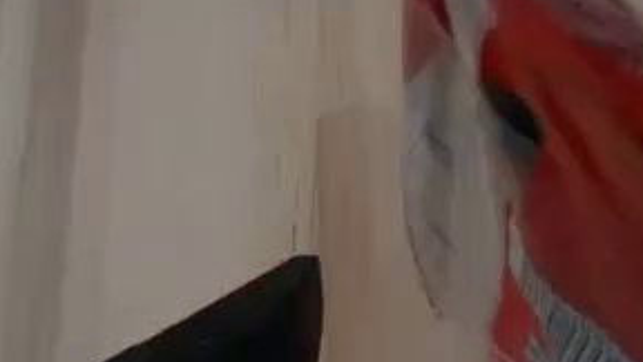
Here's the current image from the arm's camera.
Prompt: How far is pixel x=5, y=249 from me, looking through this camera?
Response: approx. 32.1 cm

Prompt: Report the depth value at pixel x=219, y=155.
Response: approx. 28.7 cm

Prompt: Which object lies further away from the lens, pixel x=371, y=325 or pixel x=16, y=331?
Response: pixel x=16, y=331

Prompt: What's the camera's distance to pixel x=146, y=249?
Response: approx. 29.1 cm

